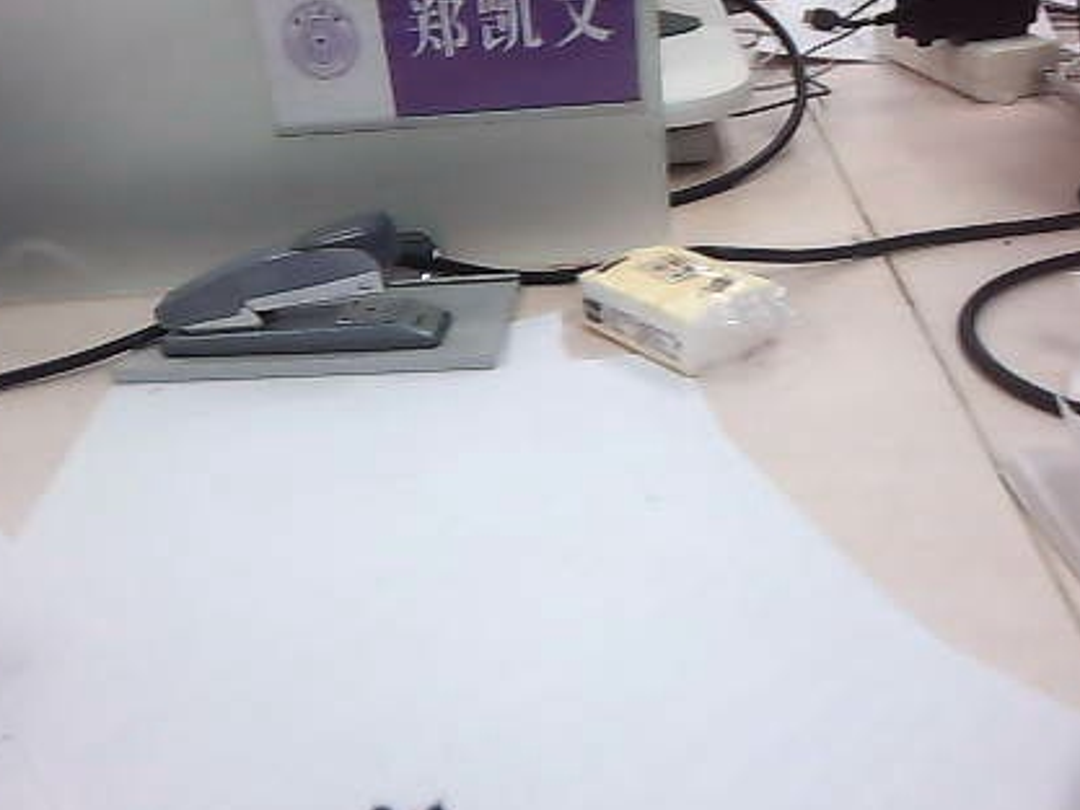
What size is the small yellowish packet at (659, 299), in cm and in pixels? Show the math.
Physical size ≈ 8.6 cm
Edge pixels: (588, 271), (768, 343)
Apparent size = √((768 − 588)² + (343 − 271)²) = 194 px
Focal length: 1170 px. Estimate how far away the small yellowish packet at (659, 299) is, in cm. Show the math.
Depth = focal length × physical size ÷ apparent size = 1170 × 8.6 ÷ 194 = 51.9 cm
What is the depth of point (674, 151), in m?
0.72
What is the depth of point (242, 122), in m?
0.59
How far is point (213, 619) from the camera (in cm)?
38.2
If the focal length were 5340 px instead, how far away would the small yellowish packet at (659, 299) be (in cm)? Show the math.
Depth = focal length × physical size ÷ apparent size = 5340 × 8.6 ÷ 194 = 236.7 cm
